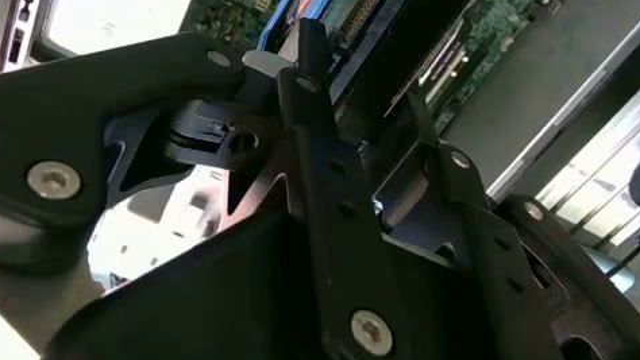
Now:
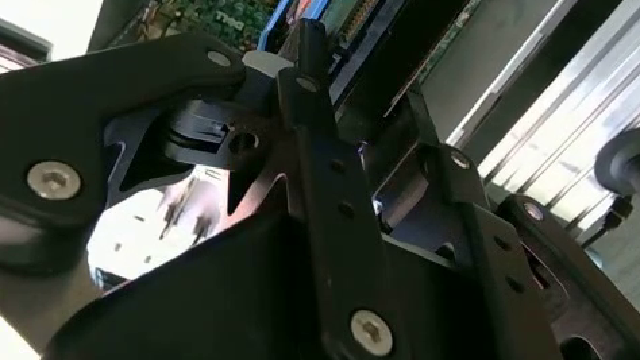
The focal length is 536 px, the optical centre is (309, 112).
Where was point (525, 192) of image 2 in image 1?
[560, 209]
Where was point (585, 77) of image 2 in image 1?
hidden
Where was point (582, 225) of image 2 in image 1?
[614, 241]
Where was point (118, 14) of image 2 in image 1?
hidden
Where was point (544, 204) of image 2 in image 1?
[578, 220]
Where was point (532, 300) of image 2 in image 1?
on the gripper
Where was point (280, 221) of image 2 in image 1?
on the gripper
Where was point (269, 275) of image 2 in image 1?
on the gripper
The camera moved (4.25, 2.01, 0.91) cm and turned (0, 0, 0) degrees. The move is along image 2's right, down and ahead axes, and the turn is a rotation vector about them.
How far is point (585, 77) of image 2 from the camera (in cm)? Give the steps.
Same point in image 1: hidden, so can't triangulate
Estimated depth ~ 49.9 cm
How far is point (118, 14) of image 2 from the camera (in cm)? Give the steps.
Same point in image 1: hidden, so can't triangulate
Estimated depth ~ 38.0 cm
